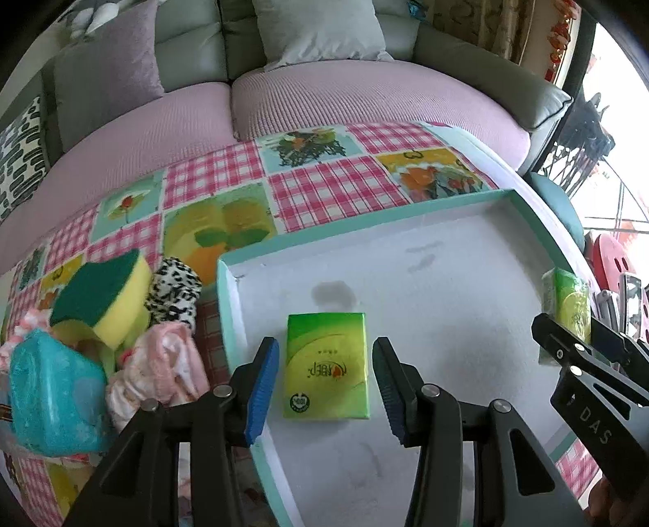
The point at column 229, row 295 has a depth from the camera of 16 centimeters.
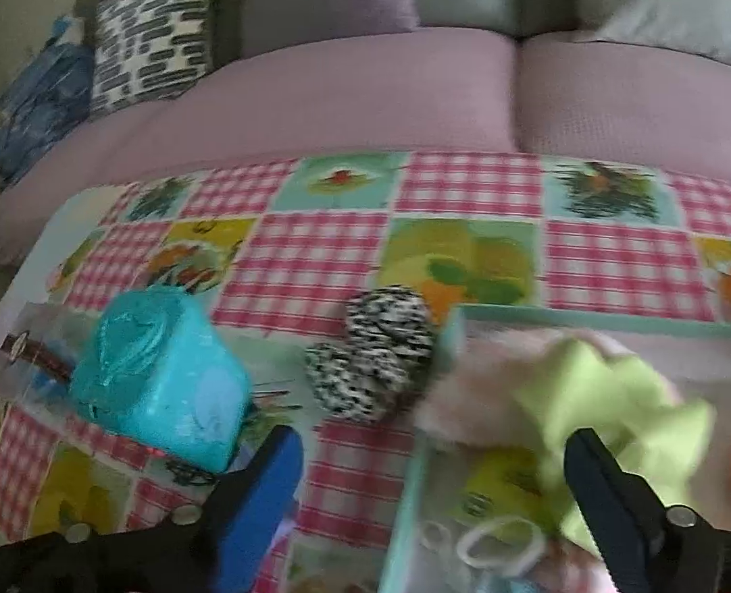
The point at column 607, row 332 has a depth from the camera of 20 centimeters.
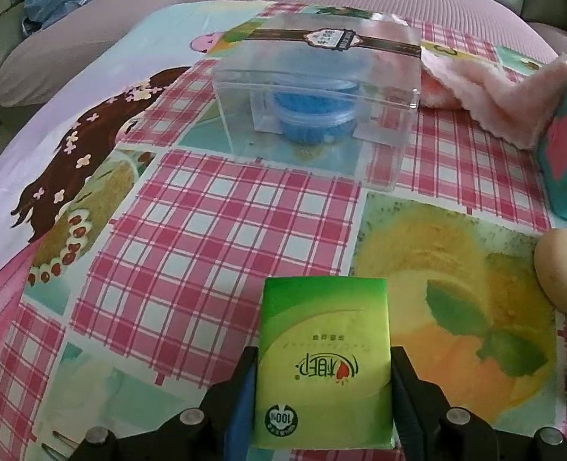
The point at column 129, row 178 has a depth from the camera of 19 centimeters.
